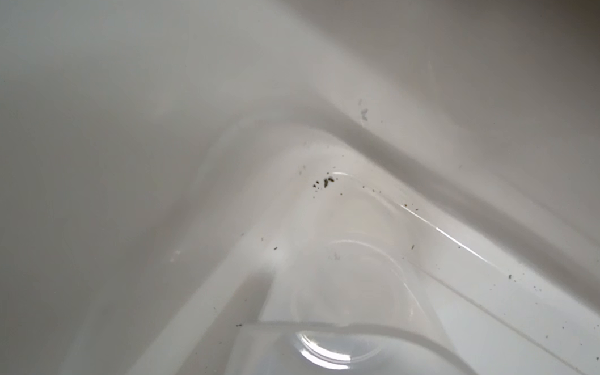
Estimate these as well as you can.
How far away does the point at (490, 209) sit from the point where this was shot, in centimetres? 16.7
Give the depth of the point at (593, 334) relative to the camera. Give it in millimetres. 160
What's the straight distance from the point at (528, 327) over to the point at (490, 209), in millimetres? 58
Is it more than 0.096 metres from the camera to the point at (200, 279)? yep
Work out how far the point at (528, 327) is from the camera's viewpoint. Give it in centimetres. 16.6
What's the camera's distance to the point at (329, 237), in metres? 0.183
